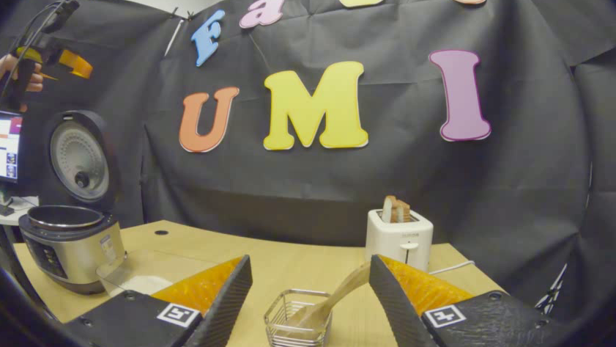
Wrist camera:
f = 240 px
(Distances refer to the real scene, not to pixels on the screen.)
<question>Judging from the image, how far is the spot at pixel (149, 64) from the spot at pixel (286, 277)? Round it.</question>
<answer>Straight line: 56 inches.</answer>
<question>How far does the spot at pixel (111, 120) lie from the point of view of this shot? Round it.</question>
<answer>Maybe 36 inches.</answer>
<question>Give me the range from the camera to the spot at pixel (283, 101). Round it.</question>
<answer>I'd estimate 32 inches.</answer>
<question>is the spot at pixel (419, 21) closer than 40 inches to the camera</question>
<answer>Yes.</answer>
